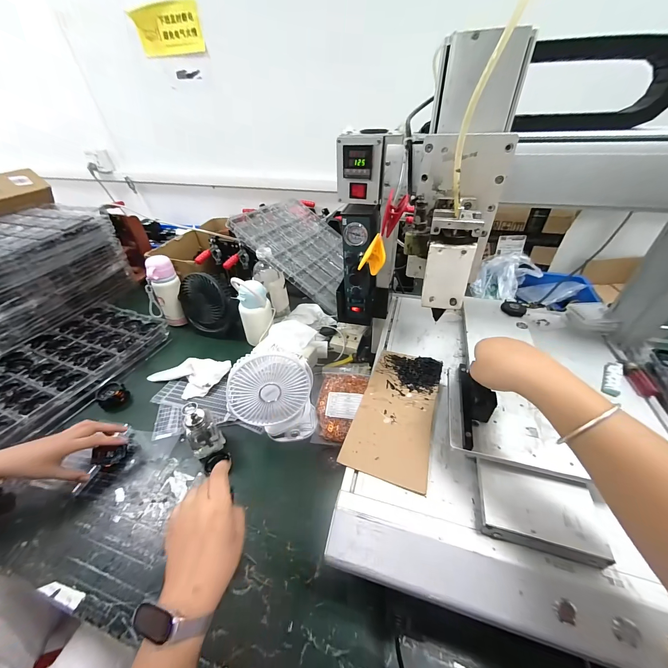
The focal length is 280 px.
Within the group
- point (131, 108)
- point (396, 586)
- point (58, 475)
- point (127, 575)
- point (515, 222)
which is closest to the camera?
point (396, 586)

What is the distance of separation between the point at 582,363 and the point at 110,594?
2.786ft

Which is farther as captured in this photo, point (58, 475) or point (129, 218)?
point (129, 218)

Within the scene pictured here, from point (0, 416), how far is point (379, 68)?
76.96 inches

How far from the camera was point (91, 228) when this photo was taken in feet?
2.935

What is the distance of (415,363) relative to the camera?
1.693ft

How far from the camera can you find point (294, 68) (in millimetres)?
1345

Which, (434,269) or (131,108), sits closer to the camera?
(434,269)

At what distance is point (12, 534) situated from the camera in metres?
0.466

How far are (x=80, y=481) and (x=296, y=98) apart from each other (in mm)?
1725

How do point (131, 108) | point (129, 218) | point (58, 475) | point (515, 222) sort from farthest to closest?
point (131, 108) → point (129, 218) → point (515, 222) → point (58, 475)

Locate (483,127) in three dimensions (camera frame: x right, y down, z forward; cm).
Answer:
(18.9, -26.1, 35.8)

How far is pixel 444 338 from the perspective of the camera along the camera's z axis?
598mm

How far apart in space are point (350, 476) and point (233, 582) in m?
0.238

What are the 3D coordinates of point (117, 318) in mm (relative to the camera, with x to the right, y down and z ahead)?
(-652, -47, 855)

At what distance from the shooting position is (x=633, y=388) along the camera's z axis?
0.482 m

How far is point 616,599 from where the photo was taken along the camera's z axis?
286mm

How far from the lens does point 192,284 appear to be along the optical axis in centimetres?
79.1

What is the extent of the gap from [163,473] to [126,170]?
144.3cm

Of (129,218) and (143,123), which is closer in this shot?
(129,218)

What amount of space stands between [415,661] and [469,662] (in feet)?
0.222

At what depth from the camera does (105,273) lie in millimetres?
965

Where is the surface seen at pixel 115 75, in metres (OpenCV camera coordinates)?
(-0.842, -0.995, 1.092)
